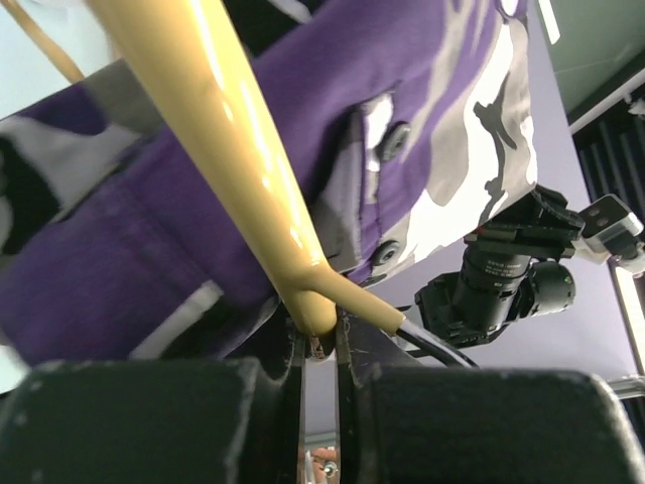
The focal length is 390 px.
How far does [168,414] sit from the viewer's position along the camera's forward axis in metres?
0.032

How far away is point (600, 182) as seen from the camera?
2.367 meters

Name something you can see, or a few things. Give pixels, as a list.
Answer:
- hanger (237,151)

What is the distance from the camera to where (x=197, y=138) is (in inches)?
2.38

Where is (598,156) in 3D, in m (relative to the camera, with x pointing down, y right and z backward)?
(-0.525, 1.619, -2.317)

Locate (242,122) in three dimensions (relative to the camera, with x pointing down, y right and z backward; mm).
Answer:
(-19, -13, -61)

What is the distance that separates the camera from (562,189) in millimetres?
933

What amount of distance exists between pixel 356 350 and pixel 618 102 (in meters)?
2.623

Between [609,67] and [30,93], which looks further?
[609,67]

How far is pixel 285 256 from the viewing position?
8.3 centimetres

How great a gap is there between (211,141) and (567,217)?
1.167ft

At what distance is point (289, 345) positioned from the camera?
0.088 meters

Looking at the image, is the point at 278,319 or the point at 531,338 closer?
the point at 278,319

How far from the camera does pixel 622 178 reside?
2.258 metres

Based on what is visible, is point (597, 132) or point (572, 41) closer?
point (572, 41)

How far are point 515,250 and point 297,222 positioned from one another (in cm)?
32.3

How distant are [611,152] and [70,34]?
104.25 inches

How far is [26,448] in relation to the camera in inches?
1.21
